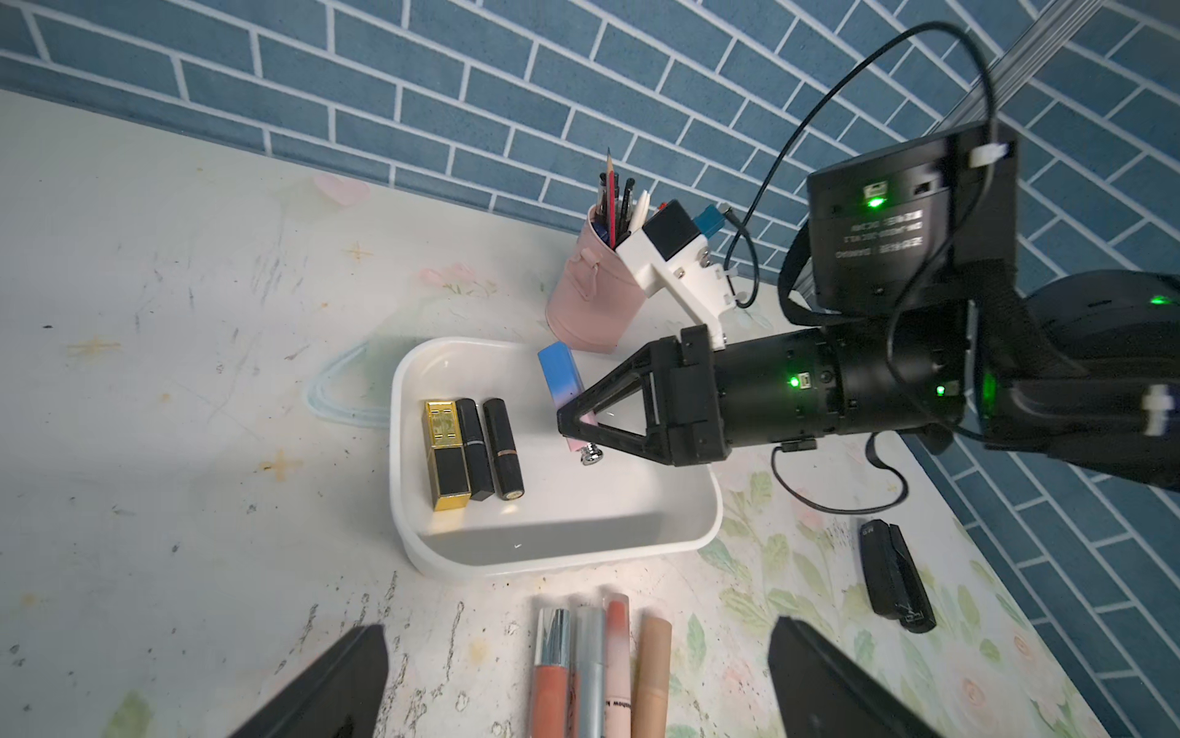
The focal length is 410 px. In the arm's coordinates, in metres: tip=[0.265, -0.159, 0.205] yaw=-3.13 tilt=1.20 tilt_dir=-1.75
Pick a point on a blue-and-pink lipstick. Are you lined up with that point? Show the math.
Blue-and-pink lipstick: at (561, 377)
Spot straight below the gripper: (428, 707)
Gap right in the image ≈ 0.027 m
Gap up in the image ≈ 0.146 m
Image right, in the arm's axes = (cos(yaw), sin(yaw)) = (cos(-3.13), sin(-3.13)) = (-1.000, -0.012)
Image up, in the arm's axes = (-sin(yaw), cos(yaw)) = (0.012, -1.000)
Move = gap right × image right + gap up × image up = 0.027 × (-1.000, -0.012) + 0.146 × (0.012, -1.000) = (-0.025, -0.146) m
Goal = tip + move = (0.265, -0.159) + (-0.025, -0.146) = (0.240, -0.305) m
Distance to move = √((-0.025)² + (-0.146)²) = 0.148 m
Lined up (within 0.02 m)? 0.148 ≥ 0.02, so no
